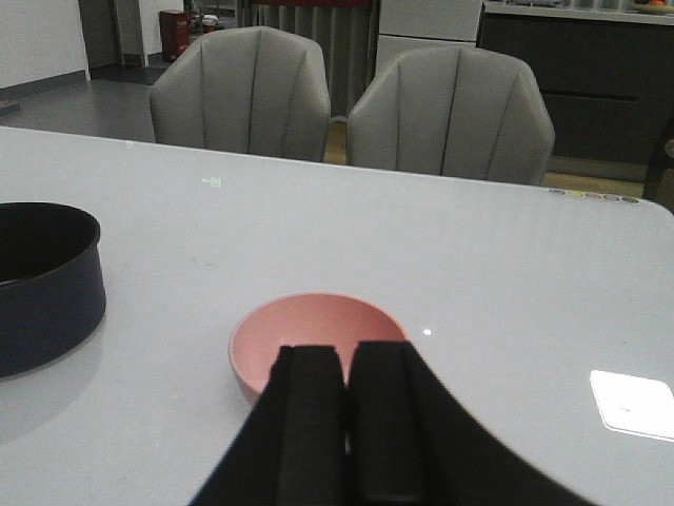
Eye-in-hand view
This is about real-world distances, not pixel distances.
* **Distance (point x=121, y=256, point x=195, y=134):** 88.2 centimetres.
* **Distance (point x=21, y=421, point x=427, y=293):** 38.8 centimetres.
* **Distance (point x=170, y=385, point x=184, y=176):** 48.9 centimetres.
